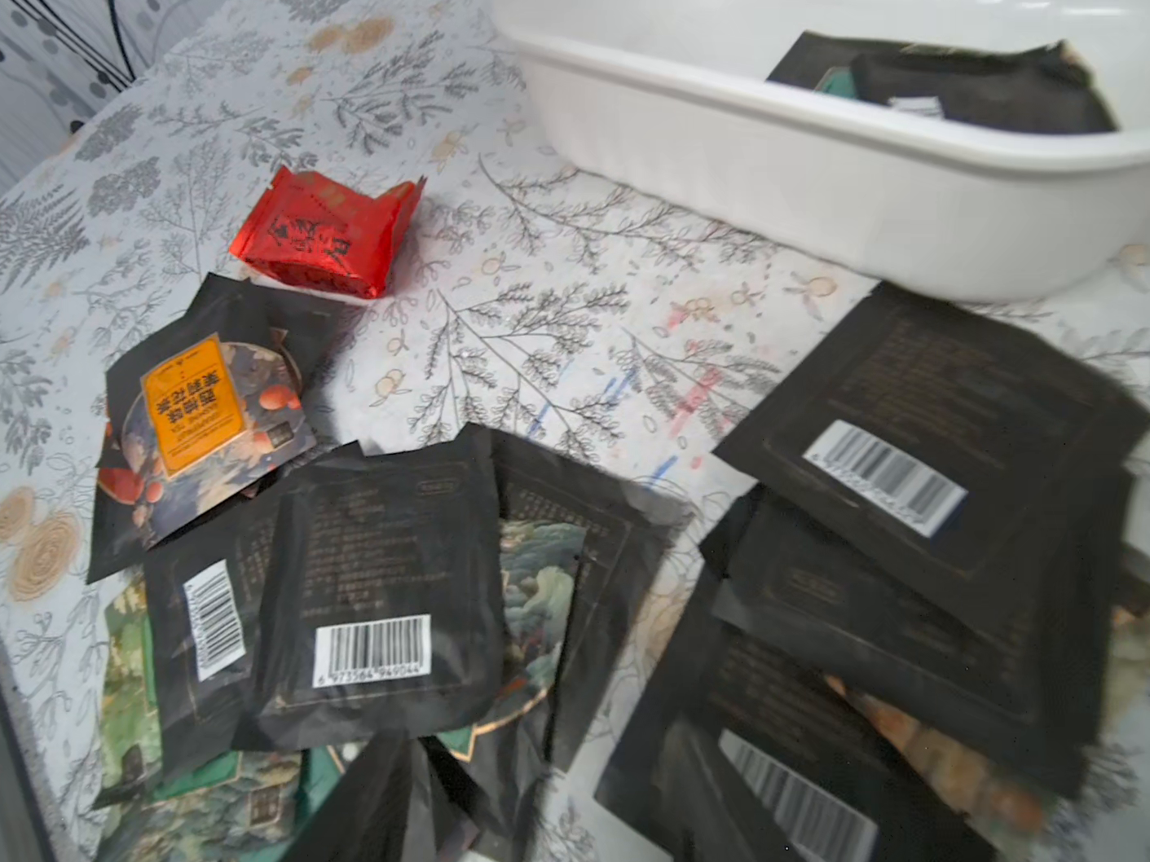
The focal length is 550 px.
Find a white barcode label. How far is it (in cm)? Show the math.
Location: (874, 468)
Endpoints: (869, 499), (901, 449)
Size in pixels = √((901 - 869)² + (499 - 449)²) = 59 px
True size ≈ 1.6 cm
Distance = focal length · true size / size in pixels = 550 · 1.6 / 59 = 14.9 cm
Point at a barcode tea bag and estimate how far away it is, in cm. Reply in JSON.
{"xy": [939, 433], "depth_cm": 15.1}
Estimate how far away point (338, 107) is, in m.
0.351
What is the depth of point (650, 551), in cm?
16.8
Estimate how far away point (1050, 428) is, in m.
0.145
